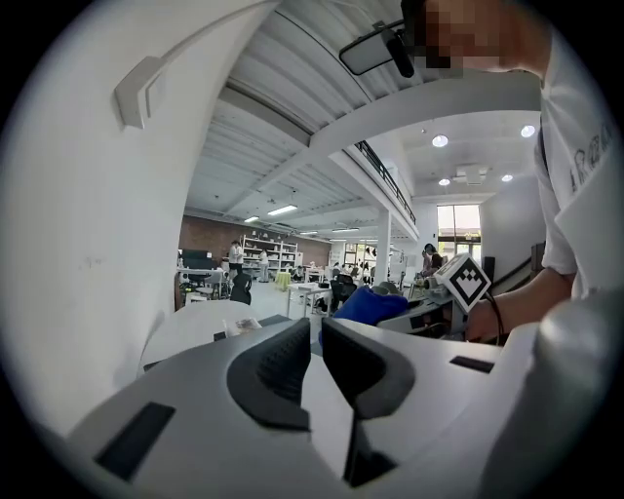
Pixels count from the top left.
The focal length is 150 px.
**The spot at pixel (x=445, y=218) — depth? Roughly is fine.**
It's about 546 cm away.

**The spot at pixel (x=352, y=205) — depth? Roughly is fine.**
It's about 344 cm away.

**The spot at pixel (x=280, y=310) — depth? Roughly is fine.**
It's about 314 cm away.

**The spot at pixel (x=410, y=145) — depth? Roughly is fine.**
It's about 387 cm away.

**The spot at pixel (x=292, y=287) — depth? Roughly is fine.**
It's about 268 cm away.

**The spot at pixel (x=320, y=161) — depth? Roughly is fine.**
It's about 174 cm away.

